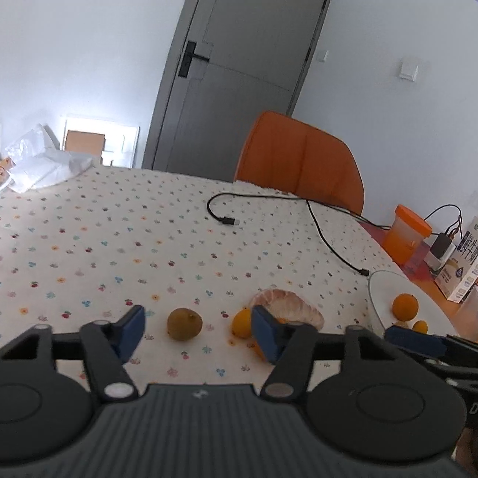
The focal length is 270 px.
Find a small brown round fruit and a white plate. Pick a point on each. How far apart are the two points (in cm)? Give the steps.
Small brown round fruit: at (183, 324), depth ~ 20.3 cm
White plate: at (385, 284), depth ~ 32.5 cm
Gap in the image plane ~ 28.0 cm
Depth gap = 32.5 - 20.3 = 12.2 cm
Straight-line distance = sqrt(gap in the image plane**2 + depth gap**2) = sqrt(28.0**2 + 12.2**2) = 30.5 cm
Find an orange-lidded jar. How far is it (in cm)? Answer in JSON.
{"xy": [410, 229], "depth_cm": 44.2}
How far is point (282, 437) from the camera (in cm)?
4.3
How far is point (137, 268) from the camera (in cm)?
26.7
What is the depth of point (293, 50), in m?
1.353
